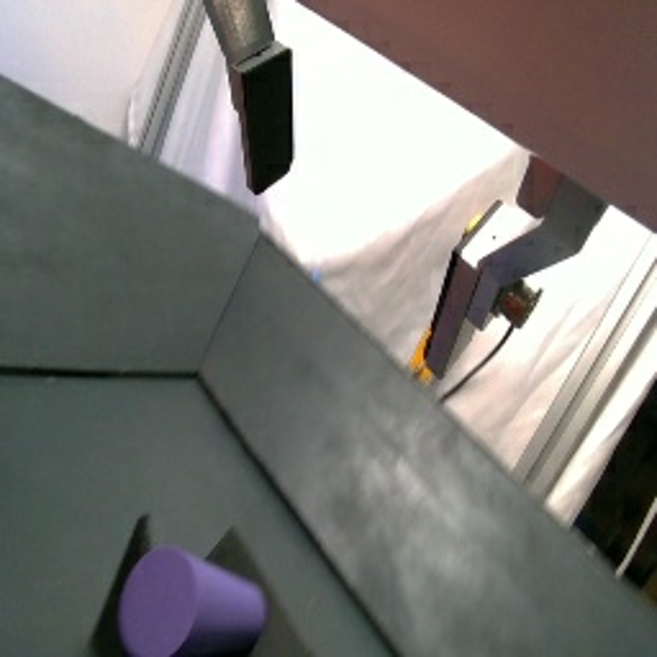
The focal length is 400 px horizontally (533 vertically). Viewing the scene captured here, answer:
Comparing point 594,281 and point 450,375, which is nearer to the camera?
point 594,281

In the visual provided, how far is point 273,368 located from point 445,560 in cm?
26.6

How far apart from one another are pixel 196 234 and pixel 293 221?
21.0cm

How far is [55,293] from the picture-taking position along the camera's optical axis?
0.390 metres

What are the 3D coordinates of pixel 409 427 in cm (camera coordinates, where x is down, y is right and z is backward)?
(8.8, 10.8, -49.1)

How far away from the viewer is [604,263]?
51.1 centimetres

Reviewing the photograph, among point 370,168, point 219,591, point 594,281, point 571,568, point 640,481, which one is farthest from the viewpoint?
point 640,481

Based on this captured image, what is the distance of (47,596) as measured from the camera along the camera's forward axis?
0.249 meters

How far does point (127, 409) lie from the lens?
0.416 metres

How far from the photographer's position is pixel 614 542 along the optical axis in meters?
2.894

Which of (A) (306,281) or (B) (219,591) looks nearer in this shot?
(B) (219,591)

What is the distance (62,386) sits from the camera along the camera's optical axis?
386 millimetres

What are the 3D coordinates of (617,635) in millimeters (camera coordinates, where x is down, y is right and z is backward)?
(219, 284, -383)

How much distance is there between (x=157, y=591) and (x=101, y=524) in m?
0.175

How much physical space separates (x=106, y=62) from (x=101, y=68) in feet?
0.048

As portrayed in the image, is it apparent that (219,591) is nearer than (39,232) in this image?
Yes

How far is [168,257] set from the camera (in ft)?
1.661

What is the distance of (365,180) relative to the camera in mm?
667

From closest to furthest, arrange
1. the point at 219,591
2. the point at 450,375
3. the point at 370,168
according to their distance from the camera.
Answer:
the point at 219,591 → the point at 450,375 → the point at 370,168

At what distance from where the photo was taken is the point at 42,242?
384 mm

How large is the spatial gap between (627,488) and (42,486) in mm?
3660

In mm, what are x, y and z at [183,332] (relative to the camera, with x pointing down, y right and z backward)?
(1, -177, -518)

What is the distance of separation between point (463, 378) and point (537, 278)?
14.5 centimetres
